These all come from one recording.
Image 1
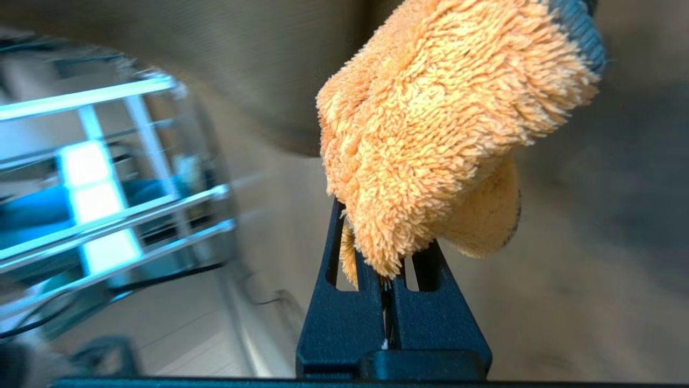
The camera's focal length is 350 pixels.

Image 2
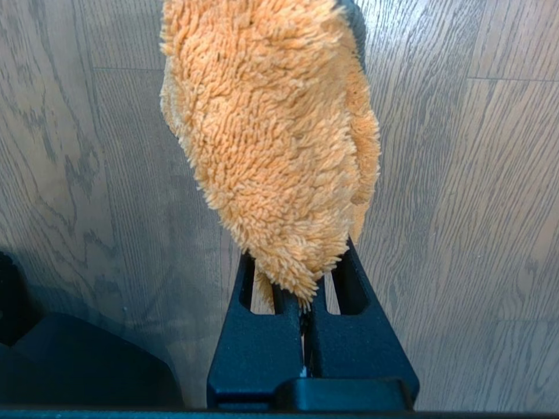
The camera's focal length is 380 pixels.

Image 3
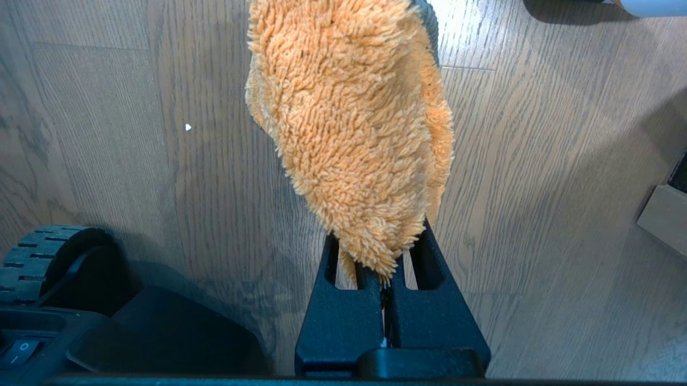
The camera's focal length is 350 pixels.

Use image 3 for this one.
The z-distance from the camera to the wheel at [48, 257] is 37.0 cm.
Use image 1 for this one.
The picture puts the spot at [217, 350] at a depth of 227.9 cm.
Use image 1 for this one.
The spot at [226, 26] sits 26.1 cm from the camera.
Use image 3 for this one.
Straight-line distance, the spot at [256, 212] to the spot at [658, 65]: 48.4 cm.
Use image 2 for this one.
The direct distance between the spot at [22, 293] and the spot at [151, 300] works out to 16.3 cm.
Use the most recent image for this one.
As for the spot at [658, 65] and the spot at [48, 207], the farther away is the spot at [48, 207].
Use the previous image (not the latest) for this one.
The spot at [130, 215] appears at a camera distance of 43.4 cm.
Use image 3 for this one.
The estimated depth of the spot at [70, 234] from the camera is 39.6 cm.
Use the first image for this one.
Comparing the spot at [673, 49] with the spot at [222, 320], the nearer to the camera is the spot at [673, 49].
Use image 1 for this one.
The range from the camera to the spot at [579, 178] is 22.5 cm.
